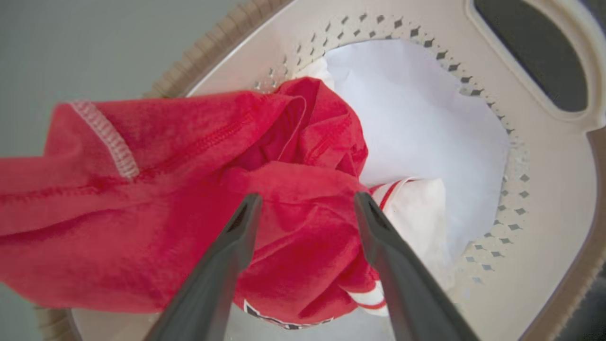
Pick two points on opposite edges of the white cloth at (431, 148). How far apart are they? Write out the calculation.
Actual size: about 18.8 cm
Edge pixels: (325, 55), (496, 206)
Size in pixels = sqrt((496 - 325)^2 + (206 - 55)^2) = 228 px
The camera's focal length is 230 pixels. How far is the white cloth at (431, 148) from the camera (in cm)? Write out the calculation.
Distance from the camera = focal length * actual size / size in pixels = 230 * 18.8 / 228 = 19.0 cm
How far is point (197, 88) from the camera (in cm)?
12.4
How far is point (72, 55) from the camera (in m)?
0.241
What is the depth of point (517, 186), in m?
0.168
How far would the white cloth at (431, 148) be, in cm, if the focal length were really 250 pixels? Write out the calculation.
Distance from the camera = focal length * actual size / size in pixels = 250 * 18.8 / 228 = 20.6 cm
